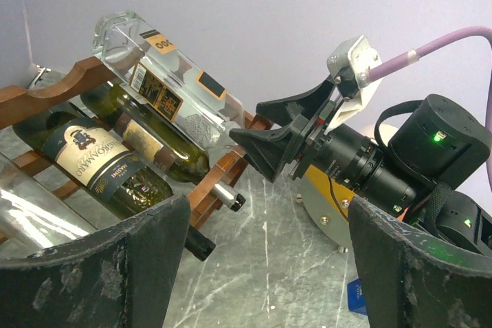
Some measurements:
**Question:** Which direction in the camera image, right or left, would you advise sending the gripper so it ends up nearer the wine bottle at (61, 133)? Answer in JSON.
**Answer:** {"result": "left"}

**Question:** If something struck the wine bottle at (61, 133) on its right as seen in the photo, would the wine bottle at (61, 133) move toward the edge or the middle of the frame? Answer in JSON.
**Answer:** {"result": "the edge"}

